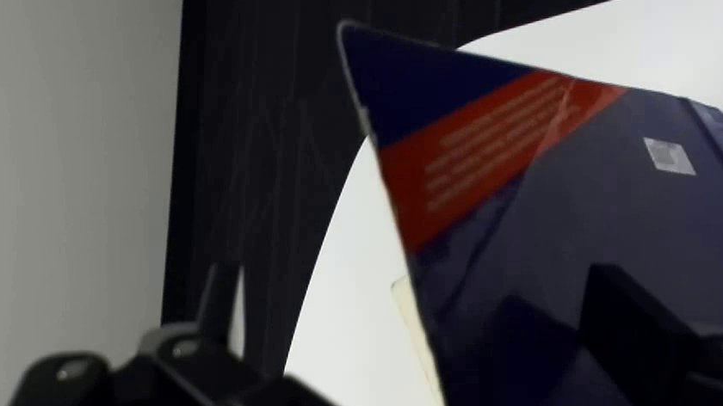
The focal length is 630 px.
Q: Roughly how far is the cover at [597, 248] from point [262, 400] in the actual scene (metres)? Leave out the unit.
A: 0.13
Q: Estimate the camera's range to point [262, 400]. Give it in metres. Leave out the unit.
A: 0.09
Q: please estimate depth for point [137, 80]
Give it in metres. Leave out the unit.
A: 2.18
